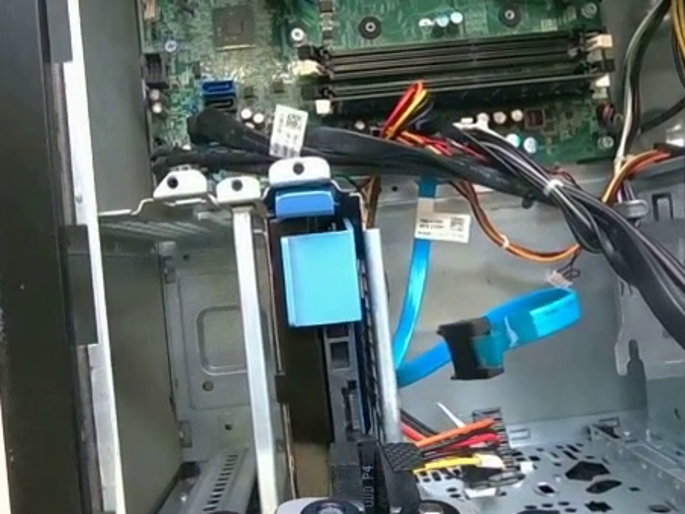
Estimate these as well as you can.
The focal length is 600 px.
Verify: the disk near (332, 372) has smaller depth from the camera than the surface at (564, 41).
Yes

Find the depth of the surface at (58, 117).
Its depth is about 158 mm.

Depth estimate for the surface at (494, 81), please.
The surface at (494, 81) sits about 306 mm away.

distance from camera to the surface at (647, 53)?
Roughly 327 mm from the viewpoint.

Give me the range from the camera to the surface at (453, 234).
Close to 274 mm.

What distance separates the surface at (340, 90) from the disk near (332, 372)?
The distance is about 174 mm.

